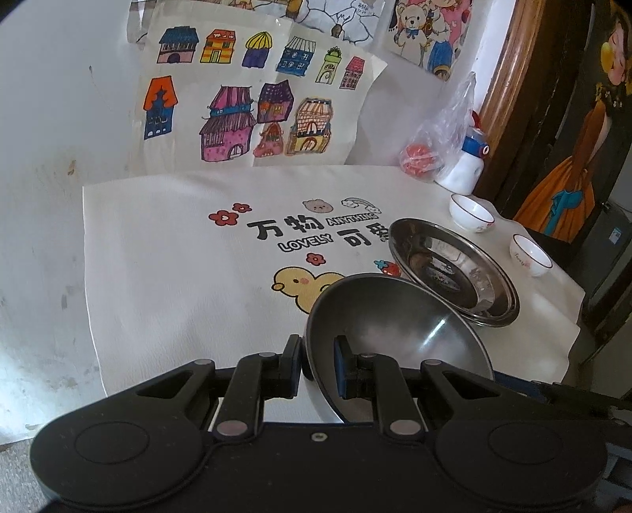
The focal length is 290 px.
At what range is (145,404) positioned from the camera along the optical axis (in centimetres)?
6.1

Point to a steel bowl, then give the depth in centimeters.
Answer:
(390, 327), 19.3 centimeters

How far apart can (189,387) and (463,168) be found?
2.162ft

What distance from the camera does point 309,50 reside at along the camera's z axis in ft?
1.12

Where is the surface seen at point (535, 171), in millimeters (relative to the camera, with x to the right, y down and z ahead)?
(724, -335, 750)

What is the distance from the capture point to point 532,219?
901 millimetres

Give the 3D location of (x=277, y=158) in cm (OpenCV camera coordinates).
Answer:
(-6.6, -18.2, 44.6)

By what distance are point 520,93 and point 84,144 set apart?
871 mm

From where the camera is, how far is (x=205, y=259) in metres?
0.25

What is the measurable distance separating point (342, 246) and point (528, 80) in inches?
27.39

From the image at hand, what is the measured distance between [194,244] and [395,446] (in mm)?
252

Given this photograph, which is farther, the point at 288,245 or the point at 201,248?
the point at 288,245

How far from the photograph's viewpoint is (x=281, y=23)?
28.6cm

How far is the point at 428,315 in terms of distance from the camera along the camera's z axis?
0.638 feet

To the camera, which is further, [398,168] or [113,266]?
[398,168]

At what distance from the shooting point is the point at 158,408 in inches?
2.39

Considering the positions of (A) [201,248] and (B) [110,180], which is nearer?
(A) [201,248]

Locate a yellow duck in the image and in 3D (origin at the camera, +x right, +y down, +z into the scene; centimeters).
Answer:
[300, 284], at (-1.6, 1.1, 25.5)

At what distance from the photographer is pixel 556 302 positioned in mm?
363
